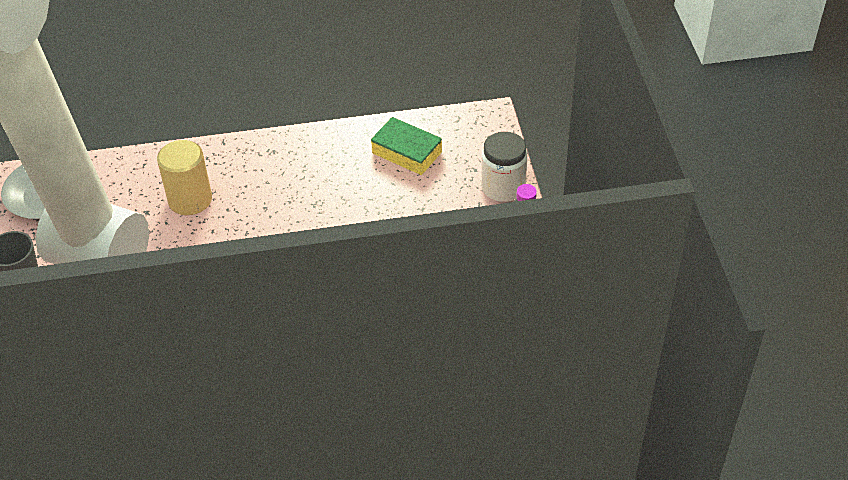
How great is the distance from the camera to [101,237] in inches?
69.08

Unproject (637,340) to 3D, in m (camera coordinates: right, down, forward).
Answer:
(0.255, 0.120, 1.498)

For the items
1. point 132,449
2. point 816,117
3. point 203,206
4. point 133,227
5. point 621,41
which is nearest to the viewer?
point 132,449

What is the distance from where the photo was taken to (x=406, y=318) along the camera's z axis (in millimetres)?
1392

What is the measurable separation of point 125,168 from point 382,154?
1.455 feet

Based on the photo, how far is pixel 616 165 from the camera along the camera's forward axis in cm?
205.0

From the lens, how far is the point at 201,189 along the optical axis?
6.723ft

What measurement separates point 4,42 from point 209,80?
1.977 metres

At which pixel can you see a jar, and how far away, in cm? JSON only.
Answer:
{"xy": [503, 166], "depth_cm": 202.3}

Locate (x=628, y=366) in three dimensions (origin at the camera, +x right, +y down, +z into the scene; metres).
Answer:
(0.251, 0.155, 1.537)

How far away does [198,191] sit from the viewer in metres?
2.046

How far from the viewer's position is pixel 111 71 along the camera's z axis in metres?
3.398

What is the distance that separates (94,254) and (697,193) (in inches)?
32.95

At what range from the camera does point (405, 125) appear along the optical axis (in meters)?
2.161

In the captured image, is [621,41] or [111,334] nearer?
[111,334]

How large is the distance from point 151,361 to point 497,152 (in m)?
0.819

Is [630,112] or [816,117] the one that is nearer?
[630,112]

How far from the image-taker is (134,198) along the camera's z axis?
2109mm
